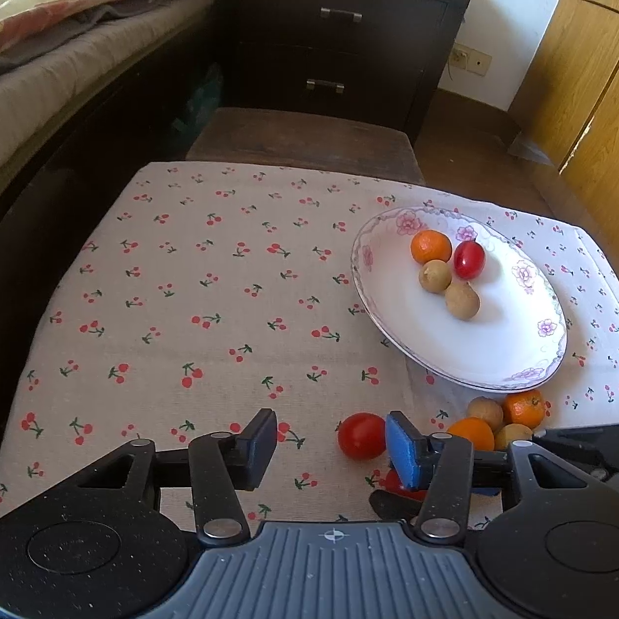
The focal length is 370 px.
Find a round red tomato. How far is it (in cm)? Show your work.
Location: (360, 435)
Opposite edges: (360, 412), (362, 459)
Apparent size = √((362 − 360)² + (459 − 412)²) = 47 px
Real size ≈ 2.6 cm
Distance from the camera = focal length × real size / apparent size = 370 × 2.6 / 47 = 20.5 cm
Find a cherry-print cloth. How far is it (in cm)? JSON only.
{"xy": [207, 304], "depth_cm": 24.4}
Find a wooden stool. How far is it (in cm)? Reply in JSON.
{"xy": [261, 136], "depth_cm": 39.4}
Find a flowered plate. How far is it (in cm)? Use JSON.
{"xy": [511, 346], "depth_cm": 26.9}
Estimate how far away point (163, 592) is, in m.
0.042
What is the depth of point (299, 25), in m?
0.609
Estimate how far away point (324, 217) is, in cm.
32.9
